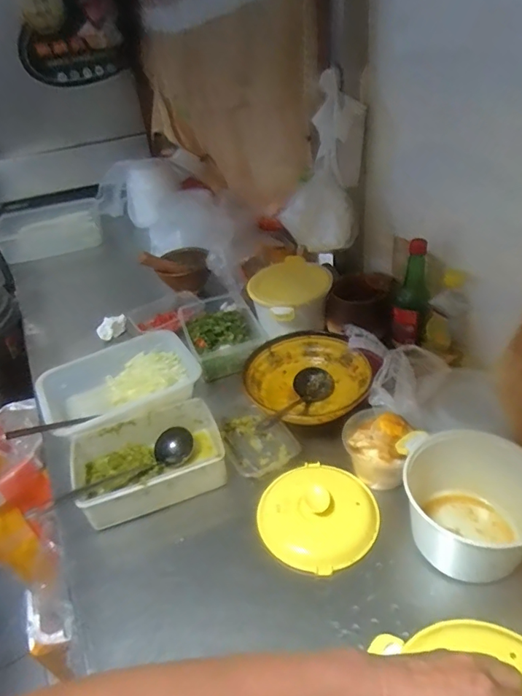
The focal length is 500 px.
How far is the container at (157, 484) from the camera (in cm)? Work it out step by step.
Endpoints: (71, 488), (222, 438)
Real size: about 25.6 cm
Apparent size = sqrt((222 - 71)^2 + (488 - 438)^2) = 159 px
Depth = focal length * real size / apparent size = 500 * 25.6 / 159 = 80.5 cm
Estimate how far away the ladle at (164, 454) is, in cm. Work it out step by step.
Endpoints: (51, 509), (184, 427)
Real size: about 24.5 cm
Apparent size = sqrt((184 - 51)^2 + (509 - 427)^2) = 156 px
Depth = focal length * real size / apparent size = 500 * 24.5 / 156 = 78.5 cm
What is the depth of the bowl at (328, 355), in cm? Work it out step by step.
Endpoints: (243, 377), (373, 377)
Real size: about 23.5 cm
Apparent size = 373 - 243 = 130 px
Depth = focal length * real size / apparent size = 500 * 23.5 / 130 = 90.4 cm
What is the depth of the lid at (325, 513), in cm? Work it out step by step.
Endpoints: (255, 519), (380, 519)
Real size: about 18.2 cm
Apparent size = 380 - 255 = 125 px
Depth = focal length * real size / apparent size = 500 * 18.2 / 125 = 72.8 cm
